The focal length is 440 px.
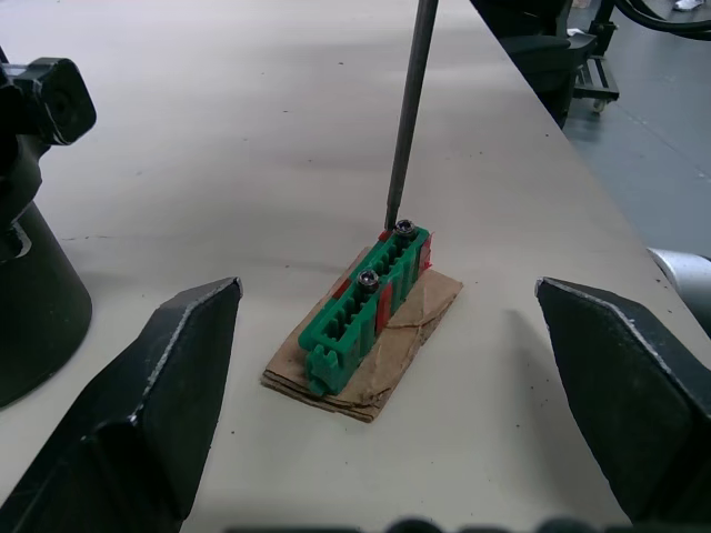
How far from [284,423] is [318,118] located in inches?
5.65

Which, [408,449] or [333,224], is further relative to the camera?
[333,224]

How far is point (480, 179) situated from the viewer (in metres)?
0.159

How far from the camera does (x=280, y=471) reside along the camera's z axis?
3.28 inches

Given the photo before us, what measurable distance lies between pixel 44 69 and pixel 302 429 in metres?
0.080

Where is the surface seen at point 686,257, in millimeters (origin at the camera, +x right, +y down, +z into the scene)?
(162, -3, 212)

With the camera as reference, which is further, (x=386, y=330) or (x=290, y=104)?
(x=290, y=104)

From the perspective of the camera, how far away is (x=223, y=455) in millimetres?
85

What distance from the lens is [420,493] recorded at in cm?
8.0

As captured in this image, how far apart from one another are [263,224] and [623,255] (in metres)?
0.110

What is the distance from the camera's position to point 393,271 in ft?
0.342

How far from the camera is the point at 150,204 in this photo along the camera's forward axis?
14.6cm

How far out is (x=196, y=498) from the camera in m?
0.079

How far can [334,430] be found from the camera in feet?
0.294

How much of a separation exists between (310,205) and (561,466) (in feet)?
0.335

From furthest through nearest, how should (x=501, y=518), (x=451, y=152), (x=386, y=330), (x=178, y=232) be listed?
(x=451, y=152), (x=178, y=232), (x=386, y=330), (x=501, y=518)

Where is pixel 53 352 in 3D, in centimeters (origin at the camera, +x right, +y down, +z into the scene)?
(-7.0, 2.1, 10.0)

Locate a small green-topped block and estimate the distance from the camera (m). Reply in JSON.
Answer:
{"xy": [367, 301], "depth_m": 0.099}
